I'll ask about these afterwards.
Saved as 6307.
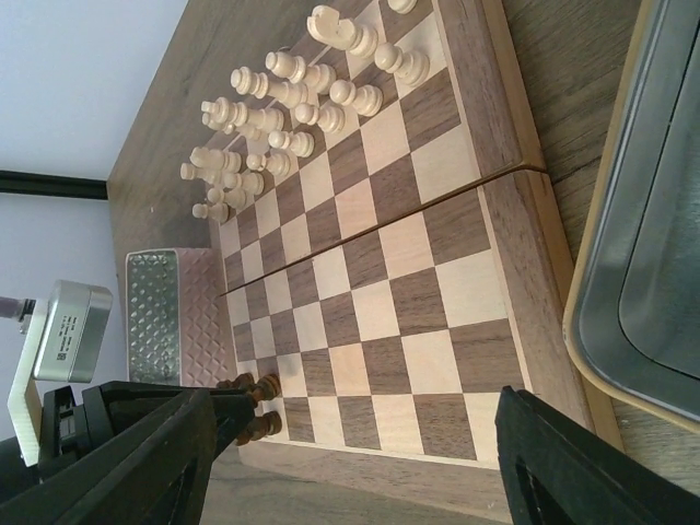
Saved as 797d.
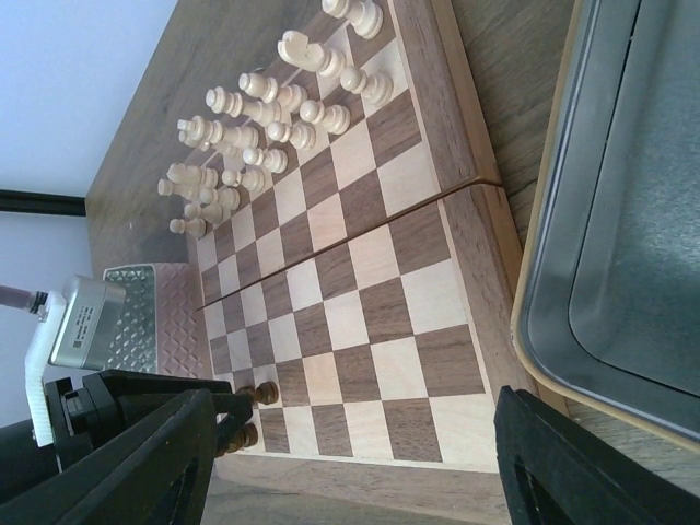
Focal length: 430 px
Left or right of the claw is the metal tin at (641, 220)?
Right
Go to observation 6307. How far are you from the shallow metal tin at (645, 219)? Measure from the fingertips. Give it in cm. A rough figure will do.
13 centimeters
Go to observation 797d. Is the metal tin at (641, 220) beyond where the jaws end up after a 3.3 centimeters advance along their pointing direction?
Yes
